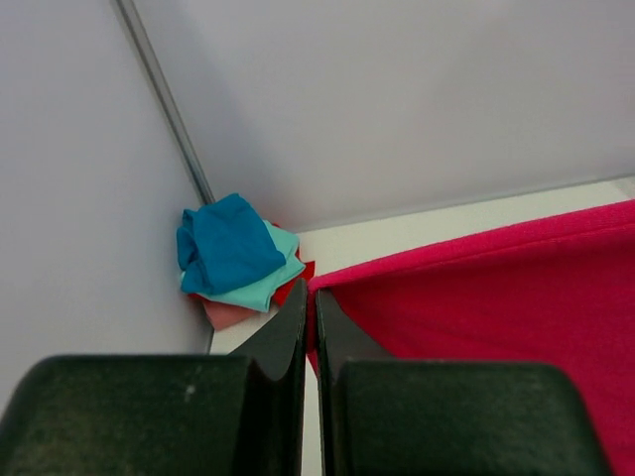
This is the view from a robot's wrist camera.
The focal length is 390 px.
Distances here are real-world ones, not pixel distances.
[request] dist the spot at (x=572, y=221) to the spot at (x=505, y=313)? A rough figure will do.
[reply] 5 cm
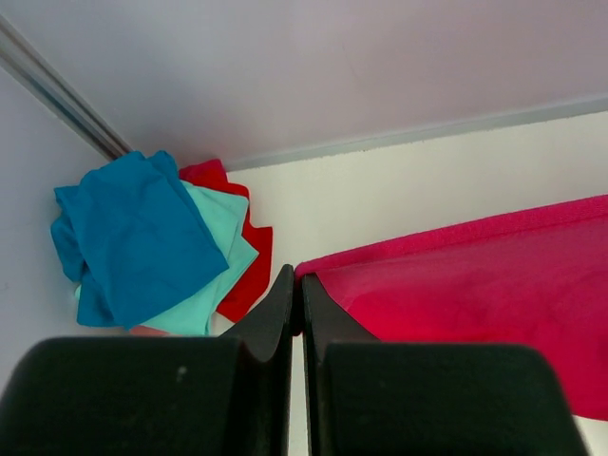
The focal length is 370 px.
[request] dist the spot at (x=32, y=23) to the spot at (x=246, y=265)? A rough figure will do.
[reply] 37 cm
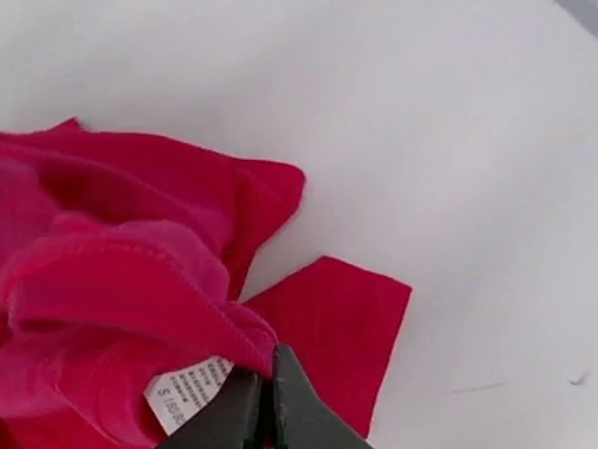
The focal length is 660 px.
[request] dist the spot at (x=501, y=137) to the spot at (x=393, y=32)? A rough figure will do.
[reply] 11 cm
